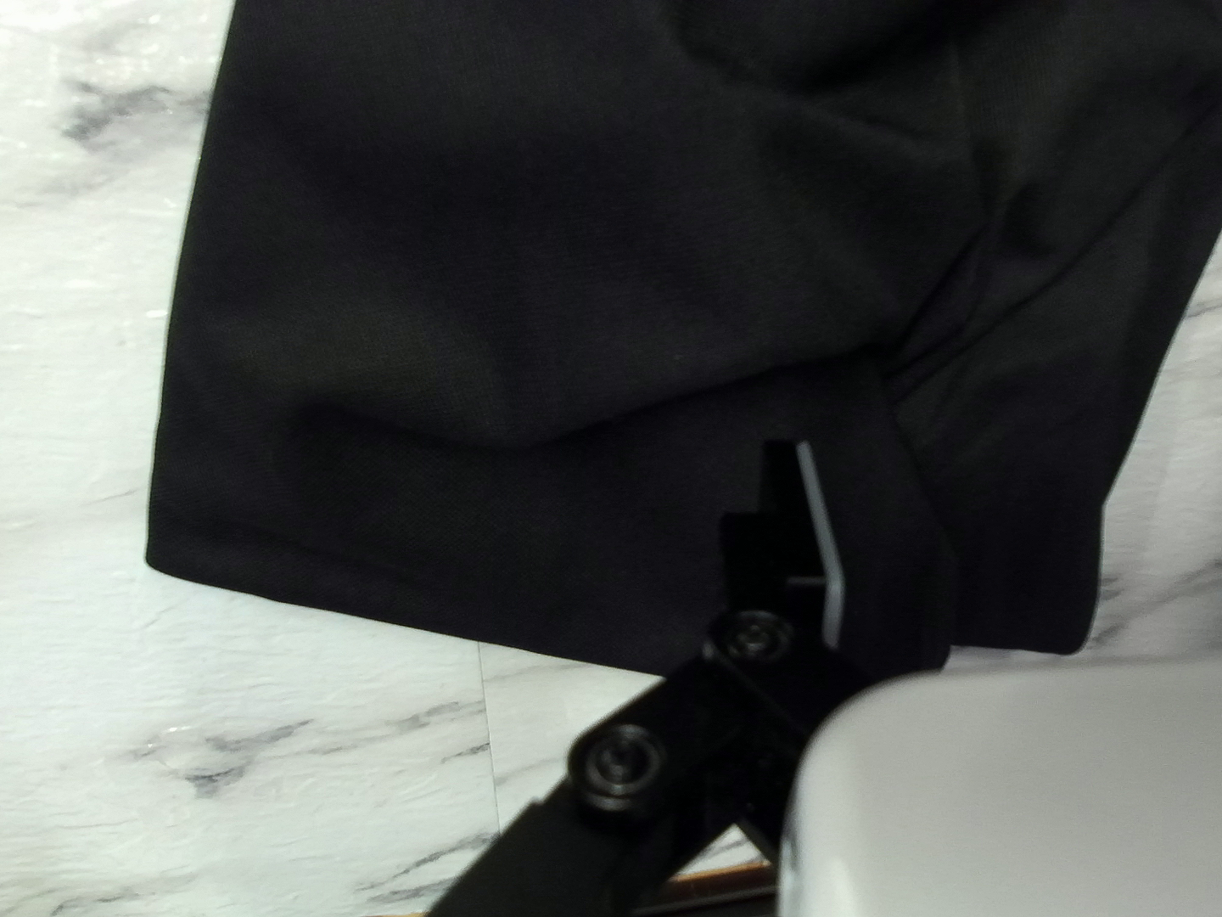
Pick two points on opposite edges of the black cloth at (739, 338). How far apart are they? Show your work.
Actual span ≈ 25.0 cm
Edges: (168, 338), (1169, 338)
Span in the image = 1169 − 168 = 1001 px
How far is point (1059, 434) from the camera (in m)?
0.240
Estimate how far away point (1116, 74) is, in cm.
20.0
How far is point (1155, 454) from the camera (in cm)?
27.3
